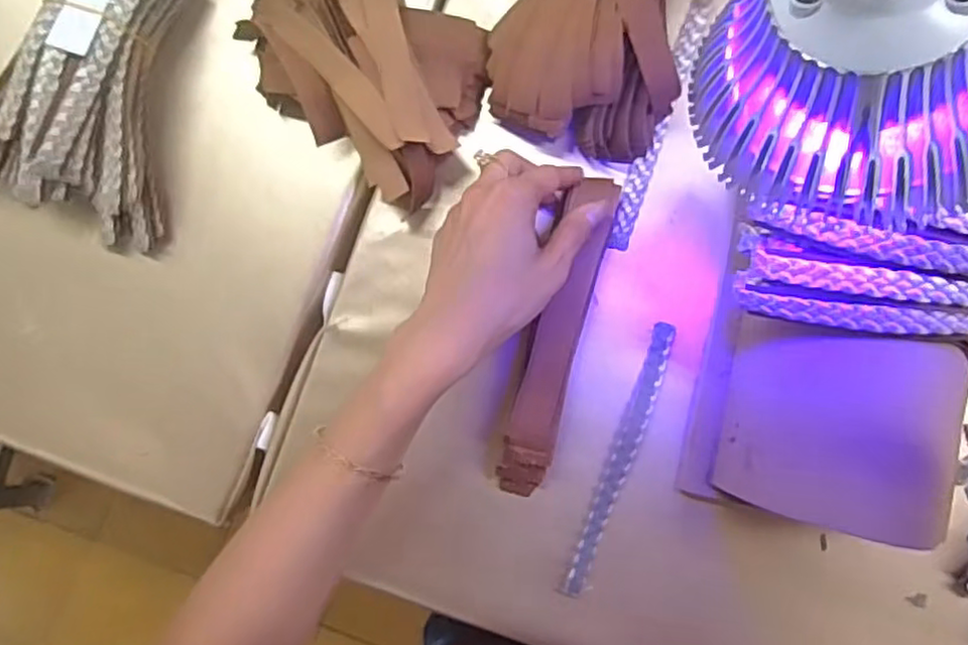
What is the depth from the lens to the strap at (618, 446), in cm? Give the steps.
Edge pixels: (671, 324), (568, 596)
Physical size across the view ≈ 17.9 cm
Apparent size = √((671 − 568)² + (596 − 324)²) = 291 px
Focal length ≈ 680 px
Distance = focal length × physical size ÷ apparent size = 680 × 17.9 ÷ 291 = 41.8 cm
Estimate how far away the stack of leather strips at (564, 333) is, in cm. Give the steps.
Edge pixels: (594, 178), (514, 495)
Physical size across the view ≈ 19.6 cm
Apparent size = √((594 − 514)² + (495 − 178)²) = 327 px
Distance = focal length × physical size ÷ apparent size = 680 × 19.6 ÷ 327 = 40.8 cm
